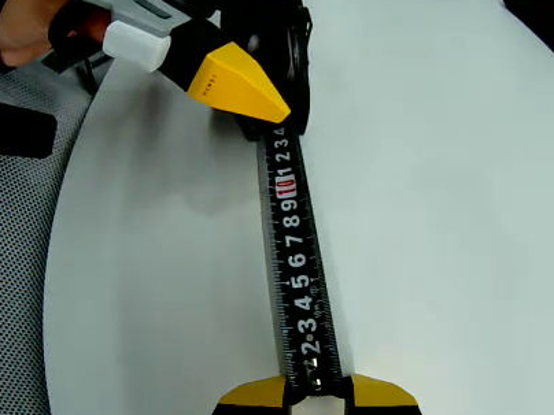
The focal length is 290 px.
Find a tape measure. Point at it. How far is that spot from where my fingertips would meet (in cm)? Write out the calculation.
Where the fingertips would meet: at (328, 364), depth ~ 12.5 cm
Tape measure: at (302, 307), depth ~ 11.9 cm
Ahead = object depth - fingertip depth = 11.9 - 12.5 = -0.6 cm
Right of the fingertips ~ -1.1 cm
Down from the fingertips ~ -3.0 cm
Total distance = sqrt(ahead**2 + right**2 + down**2) = sqrt((-0.6)**2 + (-1.1)**2 + (-3.0)**2) = 3.3 cm
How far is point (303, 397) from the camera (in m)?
0.103
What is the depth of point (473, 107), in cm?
18.6
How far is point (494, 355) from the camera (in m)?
0.128
